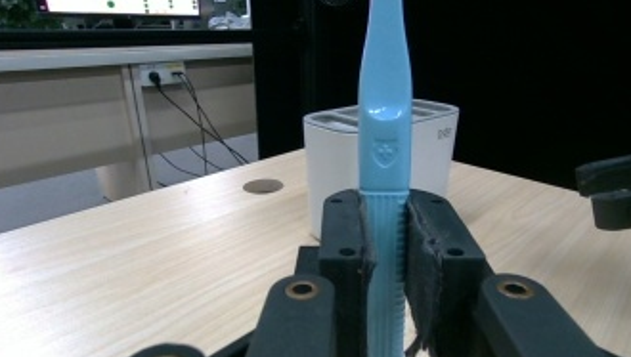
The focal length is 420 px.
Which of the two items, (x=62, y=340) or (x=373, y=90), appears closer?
(x=373, y=90)

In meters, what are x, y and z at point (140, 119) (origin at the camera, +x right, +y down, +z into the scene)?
(-0.624, -0.211, 1.556)

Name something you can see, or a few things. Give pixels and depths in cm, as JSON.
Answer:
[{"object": "ribbed handle", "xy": [385, 281], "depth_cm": 9.8}]

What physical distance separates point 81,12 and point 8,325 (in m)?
1.665

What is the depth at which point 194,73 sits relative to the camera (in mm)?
1640

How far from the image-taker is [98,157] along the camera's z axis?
1.506m

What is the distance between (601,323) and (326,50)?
3.942ft

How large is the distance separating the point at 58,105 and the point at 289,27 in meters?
0.770

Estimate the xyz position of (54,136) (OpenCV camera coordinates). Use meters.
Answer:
(-0.828, -0.132, 1.398)

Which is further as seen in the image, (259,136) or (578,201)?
(259,136)

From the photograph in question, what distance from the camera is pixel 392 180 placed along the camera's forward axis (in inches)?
3.62

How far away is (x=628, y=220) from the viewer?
0.784 feet

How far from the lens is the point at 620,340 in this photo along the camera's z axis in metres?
0.252

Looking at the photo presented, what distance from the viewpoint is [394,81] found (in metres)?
0.085

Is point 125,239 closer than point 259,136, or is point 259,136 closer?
point 125,239

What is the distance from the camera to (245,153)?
1.920m

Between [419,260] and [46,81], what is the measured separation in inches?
60.69

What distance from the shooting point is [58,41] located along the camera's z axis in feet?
3.257
